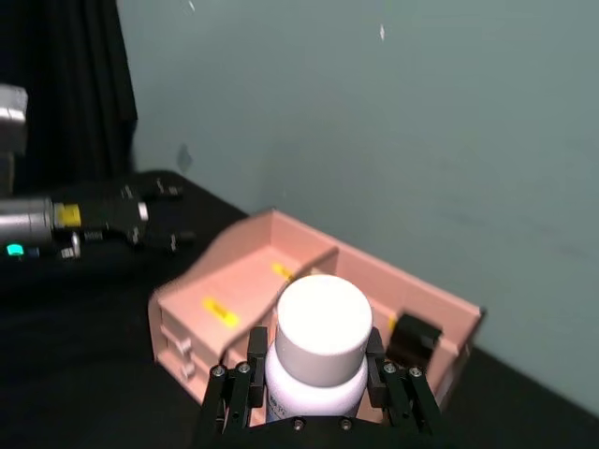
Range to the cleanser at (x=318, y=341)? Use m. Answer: 0.120 m, roughly.
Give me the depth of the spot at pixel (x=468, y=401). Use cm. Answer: Looks like 41.3 cm.
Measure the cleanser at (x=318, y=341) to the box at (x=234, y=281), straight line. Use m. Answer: My estimate is 0.323 m.
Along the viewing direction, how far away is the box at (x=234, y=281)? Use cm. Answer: 43.2 cm or so.
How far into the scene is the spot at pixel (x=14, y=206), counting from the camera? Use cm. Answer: The depth is 37.8 cm.
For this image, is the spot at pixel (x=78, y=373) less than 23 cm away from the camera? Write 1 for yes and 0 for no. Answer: 0
